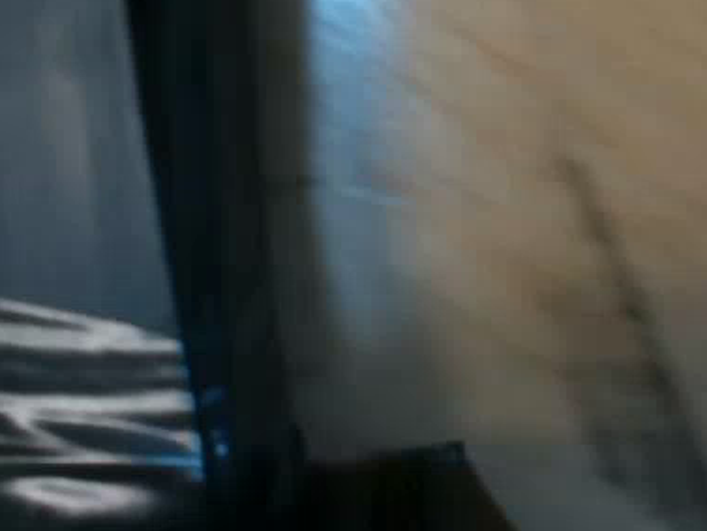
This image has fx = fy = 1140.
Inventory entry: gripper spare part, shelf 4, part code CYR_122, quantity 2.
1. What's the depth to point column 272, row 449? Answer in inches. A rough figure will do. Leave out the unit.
4
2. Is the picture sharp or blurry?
The picture is quite blurry, with no crisp detail on most surfaces.
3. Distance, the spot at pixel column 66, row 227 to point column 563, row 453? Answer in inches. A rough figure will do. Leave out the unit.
2
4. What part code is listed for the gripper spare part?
The part code listed is CYR_122.
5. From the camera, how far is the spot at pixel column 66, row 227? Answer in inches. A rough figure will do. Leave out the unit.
3
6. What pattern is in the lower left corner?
Wavy light and dark bands
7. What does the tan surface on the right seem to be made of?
It looks like wood, though the blur makes it hard to be certain.
